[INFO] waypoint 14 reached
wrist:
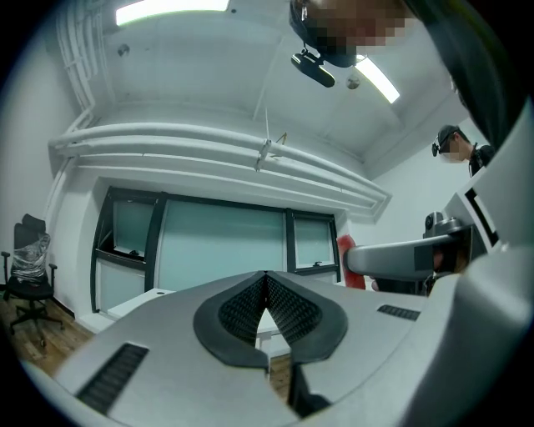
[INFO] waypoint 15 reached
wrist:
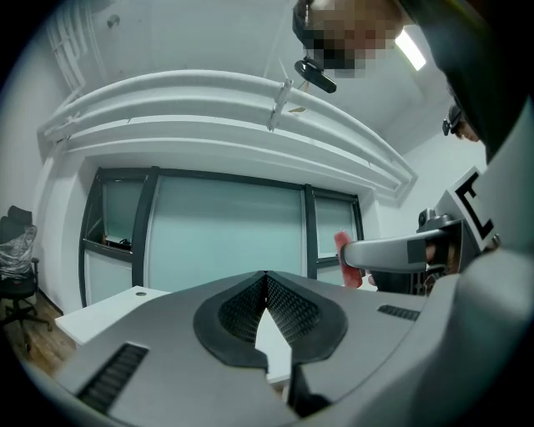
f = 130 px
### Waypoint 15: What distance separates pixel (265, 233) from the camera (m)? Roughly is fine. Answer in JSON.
{"result_m": 1.2}

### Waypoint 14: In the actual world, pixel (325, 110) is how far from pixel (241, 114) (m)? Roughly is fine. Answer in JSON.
{"result_m": 1.4}

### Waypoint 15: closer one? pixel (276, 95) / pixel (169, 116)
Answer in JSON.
{"result": "pixel (276, 95)"}

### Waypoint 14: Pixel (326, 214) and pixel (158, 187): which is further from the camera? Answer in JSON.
{"result": "pixel (326, 214)"}

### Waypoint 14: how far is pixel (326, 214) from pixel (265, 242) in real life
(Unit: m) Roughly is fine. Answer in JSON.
{"result_m": 1.1}

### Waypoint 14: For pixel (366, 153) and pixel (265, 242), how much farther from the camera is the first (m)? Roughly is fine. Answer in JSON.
{"result_m": 0.7}

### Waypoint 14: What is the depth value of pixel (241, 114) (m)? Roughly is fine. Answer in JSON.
{"result_m": 1.7}

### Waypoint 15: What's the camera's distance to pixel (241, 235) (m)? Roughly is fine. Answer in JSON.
{"result_m": 1.2}

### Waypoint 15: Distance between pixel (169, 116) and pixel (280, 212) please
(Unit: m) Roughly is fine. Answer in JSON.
{"result_m": 1.4}

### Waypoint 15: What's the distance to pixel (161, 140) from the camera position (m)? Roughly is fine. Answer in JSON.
{"result_m": 0.8}

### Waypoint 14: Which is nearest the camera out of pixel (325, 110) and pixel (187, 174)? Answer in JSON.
{"result": "pixel (187, 174)"}

